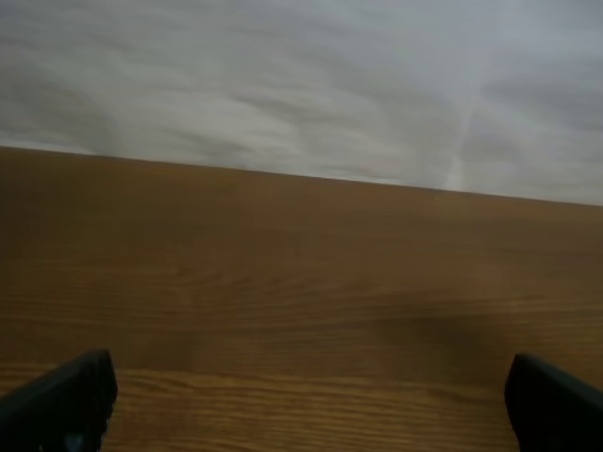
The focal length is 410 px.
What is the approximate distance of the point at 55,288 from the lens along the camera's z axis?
1.177 feet

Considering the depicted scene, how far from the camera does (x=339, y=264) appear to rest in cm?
43.7

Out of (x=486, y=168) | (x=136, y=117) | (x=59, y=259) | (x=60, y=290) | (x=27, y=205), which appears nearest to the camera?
(x=60, y=290)

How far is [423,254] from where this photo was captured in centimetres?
47.3

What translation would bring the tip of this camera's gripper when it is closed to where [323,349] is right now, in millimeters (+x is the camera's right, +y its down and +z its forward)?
(17, 65, 236)

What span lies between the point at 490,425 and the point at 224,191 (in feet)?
1.32

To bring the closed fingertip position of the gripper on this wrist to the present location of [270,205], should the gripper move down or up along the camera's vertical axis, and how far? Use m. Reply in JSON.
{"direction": "up", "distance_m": 0.063}

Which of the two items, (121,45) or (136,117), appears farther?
(136,117)

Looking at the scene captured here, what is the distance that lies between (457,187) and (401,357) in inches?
15.84

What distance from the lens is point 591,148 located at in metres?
0.62

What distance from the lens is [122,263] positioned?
15.73 inches

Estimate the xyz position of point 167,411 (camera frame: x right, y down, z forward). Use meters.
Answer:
(-0.089, 0.124, 0.271)

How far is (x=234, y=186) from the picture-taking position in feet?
1.87

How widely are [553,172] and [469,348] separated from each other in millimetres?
431

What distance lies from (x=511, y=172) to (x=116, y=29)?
2.016ft

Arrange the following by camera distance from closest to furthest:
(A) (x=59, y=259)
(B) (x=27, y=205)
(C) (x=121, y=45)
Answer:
(A) (x=59, y=259) < (B) (x=27, y=205) < (C) (x=121, y=45)

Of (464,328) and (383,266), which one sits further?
(383,266)

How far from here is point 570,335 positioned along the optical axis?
1.244 ft

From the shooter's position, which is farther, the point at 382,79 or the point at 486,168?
the point at 486,168

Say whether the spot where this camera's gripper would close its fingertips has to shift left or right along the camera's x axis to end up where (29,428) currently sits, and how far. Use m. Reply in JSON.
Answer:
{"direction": "left", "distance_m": 0.049}

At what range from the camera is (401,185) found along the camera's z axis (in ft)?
2.14

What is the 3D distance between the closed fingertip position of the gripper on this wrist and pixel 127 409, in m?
0.23

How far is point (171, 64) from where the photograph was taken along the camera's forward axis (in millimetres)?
560

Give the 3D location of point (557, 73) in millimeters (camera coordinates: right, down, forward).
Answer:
(359, -215, 562)

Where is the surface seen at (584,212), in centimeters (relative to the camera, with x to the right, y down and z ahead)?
(44.5, -2.1, 62.8)

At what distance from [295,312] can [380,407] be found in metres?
0.11

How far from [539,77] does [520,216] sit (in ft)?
0.65
